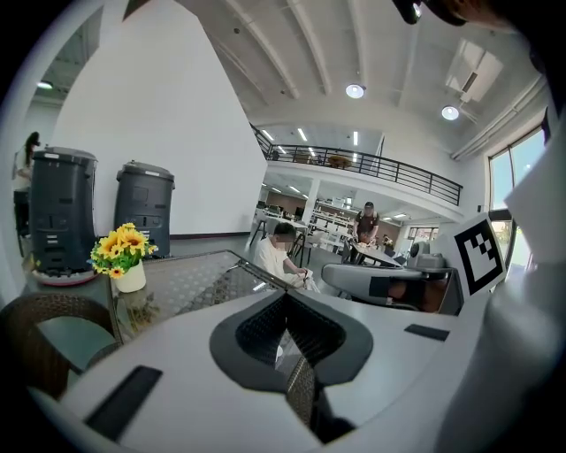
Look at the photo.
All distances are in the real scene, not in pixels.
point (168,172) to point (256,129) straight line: 448.9 cm.
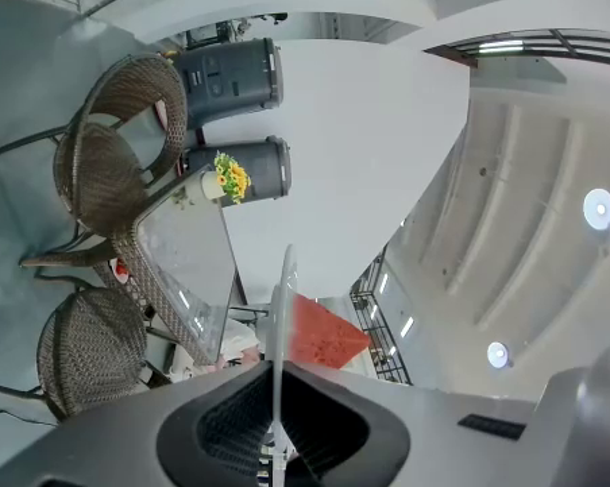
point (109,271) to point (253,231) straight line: 241.9 cm.
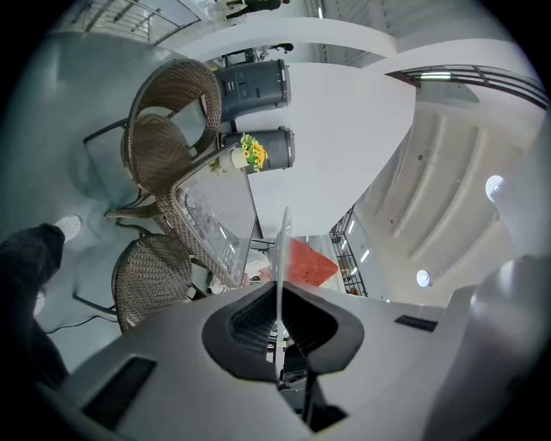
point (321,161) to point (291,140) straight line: 104.8 cm.
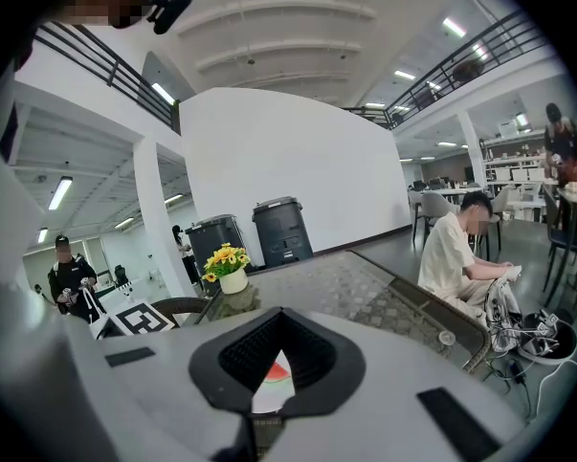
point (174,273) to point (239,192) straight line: 146.5 cm.
